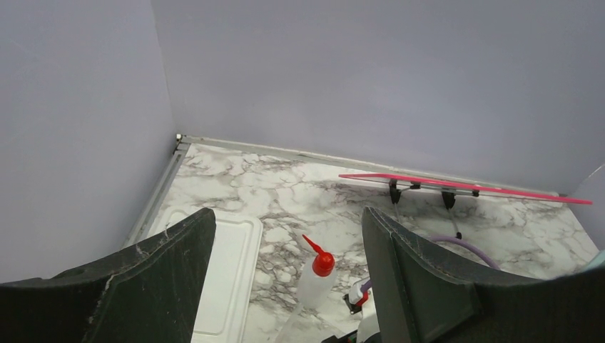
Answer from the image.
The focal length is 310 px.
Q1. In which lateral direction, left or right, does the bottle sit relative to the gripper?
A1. right

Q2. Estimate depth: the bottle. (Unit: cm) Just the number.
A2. 50.3

